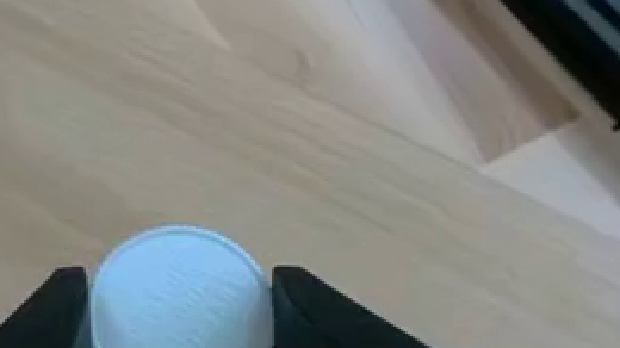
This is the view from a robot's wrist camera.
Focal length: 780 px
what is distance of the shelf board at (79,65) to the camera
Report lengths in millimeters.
196 millimeters
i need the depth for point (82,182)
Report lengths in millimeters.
181 millimeters
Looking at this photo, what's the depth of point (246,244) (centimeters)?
18.3 centimeters
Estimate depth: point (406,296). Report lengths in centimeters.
18.6 centimeters
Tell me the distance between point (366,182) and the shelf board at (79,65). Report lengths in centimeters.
7.9 centimeters
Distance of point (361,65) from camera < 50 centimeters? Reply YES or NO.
YES
